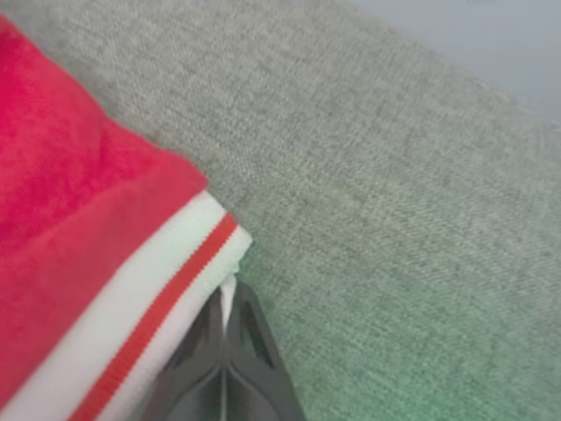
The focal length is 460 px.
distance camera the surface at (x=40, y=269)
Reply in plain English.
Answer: The distance from the camera to the surface at (x=40, y=269) is 0.085 metres.
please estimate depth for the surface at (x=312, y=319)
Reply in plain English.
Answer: The camera is separated from the surface at (x=312, y=319) by 0.102 metres.
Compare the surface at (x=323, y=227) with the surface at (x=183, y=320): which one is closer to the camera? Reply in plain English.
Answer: Weighing the surface at (x=323, y=227) against the surface at (x=183, y=320) for camera distance, the nearer is the surface at (x=183, y=320).
